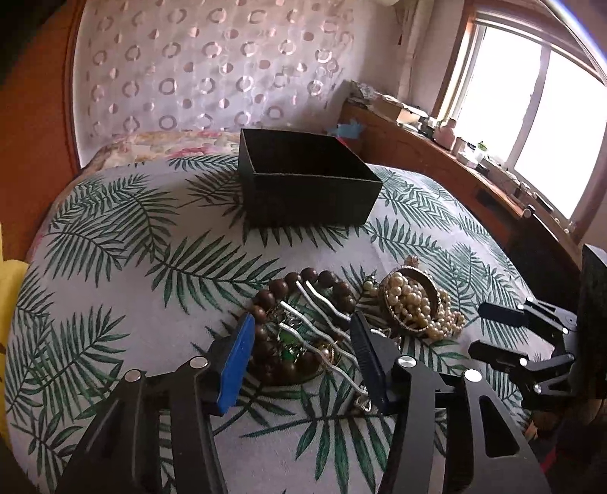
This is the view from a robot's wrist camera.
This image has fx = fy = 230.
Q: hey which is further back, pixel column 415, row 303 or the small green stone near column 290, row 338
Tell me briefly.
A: I think pixel column 415, row 303.
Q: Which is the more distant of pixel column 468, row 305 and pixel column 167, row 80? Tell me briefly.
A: Pixel column 167, row 80.
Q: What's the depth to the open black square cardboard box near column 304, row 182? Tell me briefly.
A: 0.185 m.
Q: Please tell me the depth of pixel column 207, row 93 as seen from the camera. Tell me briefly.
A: Somewhere near 1.414 m.
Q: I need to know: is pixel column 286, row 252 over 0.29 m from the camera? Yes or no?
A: No
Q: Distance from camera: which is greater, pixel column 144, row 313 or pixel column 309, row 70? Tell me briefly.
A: The more distant is pixel column 309, row 70.
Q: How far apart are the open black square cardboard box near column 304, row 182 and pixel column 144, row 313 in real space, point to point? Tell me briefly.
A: Somewhere around 0.157 m.
